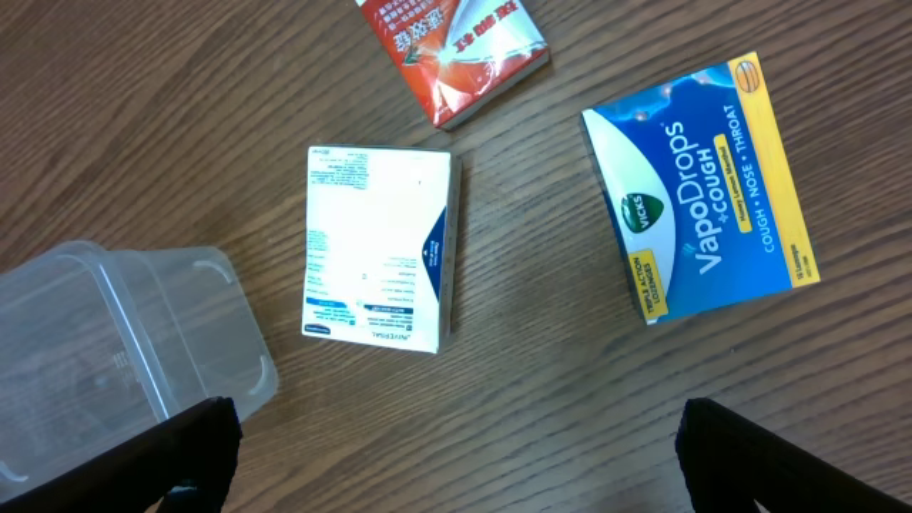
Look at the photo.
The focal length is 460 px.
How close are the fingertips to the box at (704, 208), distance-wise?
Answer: 18.3 centimetres
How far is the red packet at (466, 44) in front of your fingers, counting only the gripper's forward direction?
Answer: 18.5 centimetres
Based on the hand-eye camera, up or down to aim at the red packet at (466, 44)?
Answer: Up
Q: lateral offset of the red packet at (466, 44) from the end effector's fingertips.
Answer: 0.6 centimetres to the right
